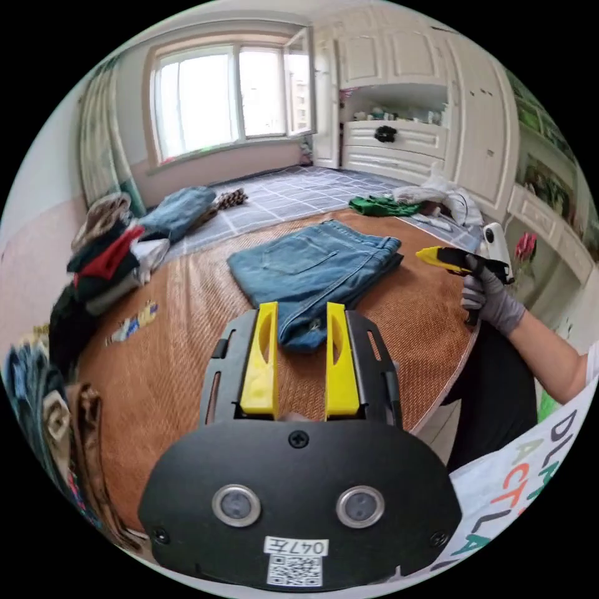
The extra depth of point 197,284 over point 211,344 is 15.0 cm.
The extra depth of point 336,183 over point 334,277 is 112.6 cm.
The extra depth of point 213,214 over point 431,326 is 61.2 cm.
Point 213,248 has a depth from the camera of 63.7 cm.
Point 213,214 and point 197,284 are 73.2 cm apart.
A straight line from point 211,344 to point 213,248 would be 46.6 cm long.
